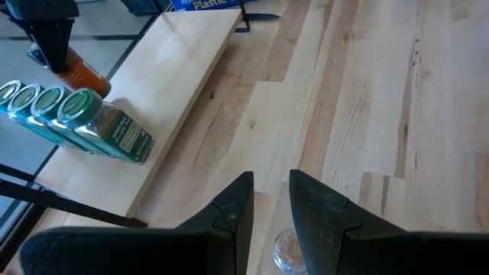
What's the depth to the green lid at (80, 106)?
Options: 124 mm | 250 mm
250 mm
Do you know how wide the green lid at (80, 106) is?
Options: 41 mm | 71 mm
41 mm
